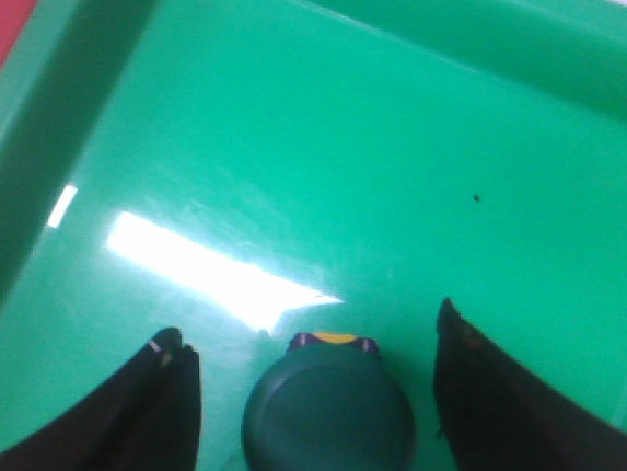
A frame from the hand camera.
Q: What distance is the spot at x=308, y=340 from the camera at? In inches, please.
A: about 5.6 inches
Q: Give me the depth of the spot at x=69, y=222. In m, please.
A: about 0.204 meters
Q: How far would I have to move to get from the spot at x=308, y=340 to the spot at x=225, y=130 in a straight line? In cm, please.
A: about 10.2 centimeters
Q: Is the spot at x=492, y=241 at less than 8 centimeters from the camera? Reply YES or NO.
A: NO
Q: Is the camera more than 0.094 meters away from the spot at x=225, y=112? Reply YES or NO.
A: YES
